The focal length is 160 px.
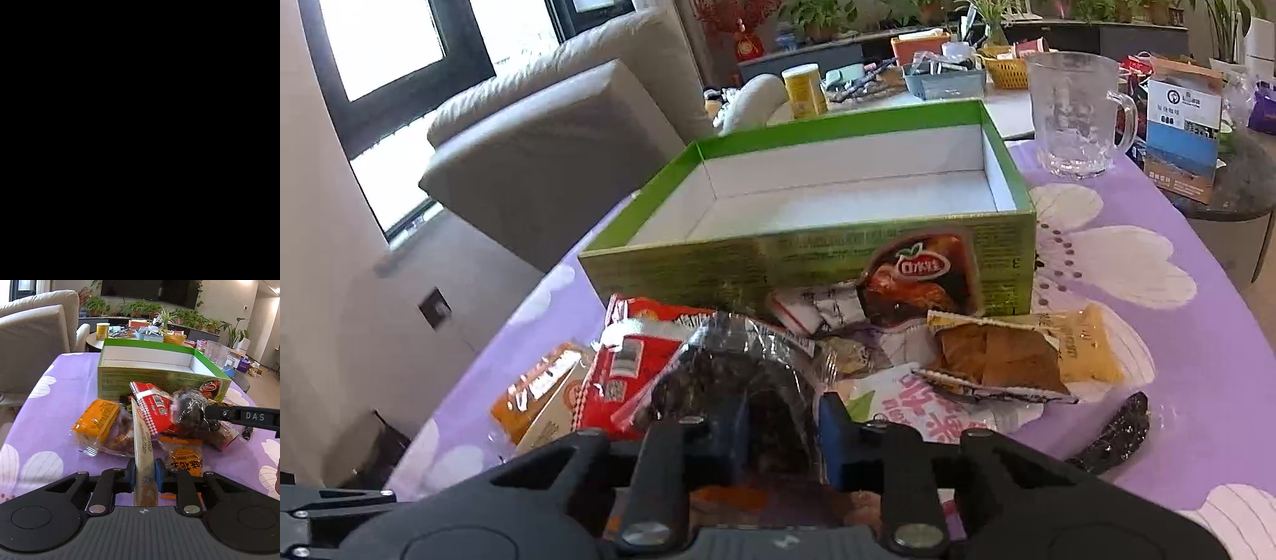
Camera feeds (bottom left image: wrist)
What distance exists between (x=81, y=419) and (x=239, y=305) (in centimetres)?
362.8

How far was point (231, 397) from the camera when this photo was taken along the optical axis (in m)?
0.38

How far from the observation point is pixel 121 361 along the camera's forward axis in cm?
39.5

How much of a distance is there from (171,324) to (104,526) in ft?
8.74

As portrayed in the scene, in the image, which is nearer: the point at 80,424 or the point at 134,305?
the point at 80,424

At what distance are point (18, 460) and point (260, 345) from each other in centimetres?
470.2

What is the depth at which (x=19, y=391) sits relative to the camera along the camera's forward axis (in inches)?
29.32

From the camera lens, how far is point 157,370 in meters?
0.27

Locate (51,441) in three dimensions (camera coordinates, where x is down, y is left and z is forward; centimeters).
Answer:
(3.0, 12.7, 20.8)

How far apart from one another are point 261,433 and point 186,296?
2700 mm

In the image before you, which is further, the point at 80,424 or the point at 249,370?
the point at 249,370

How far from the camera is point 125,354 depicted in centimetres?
39.0

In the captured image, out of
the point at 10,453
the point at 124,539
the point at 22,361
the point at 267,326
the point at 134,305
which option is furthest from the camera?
the point at 267,326

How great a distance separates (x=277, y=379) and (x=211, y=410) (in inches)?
177.04

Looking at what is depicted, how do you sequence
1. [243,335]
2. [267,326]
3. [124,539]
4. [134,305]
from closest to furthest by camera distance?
1. [124,539]
2. [134,305]
3. [243,335]
4. [267,326]

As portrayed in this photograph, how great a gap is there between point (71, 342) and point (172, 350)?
1.679 feet

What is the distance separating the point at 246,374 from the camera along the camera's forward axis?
227.6 centimetres

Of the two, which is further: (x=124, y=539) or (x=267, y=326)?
(x=267, y=326)

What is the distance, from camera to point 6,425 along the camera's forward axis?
0.81 metres

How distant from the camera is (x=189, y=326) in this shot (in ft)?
7.45

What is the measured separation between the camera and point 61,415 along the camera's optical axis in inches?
9.83

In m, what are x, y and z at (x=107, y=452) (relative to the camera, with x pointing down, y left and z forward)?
(0.041, 0.041, 0.197)

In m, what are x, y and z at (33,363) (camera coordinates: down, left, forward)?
(-0.262, 0.487, 0.586)
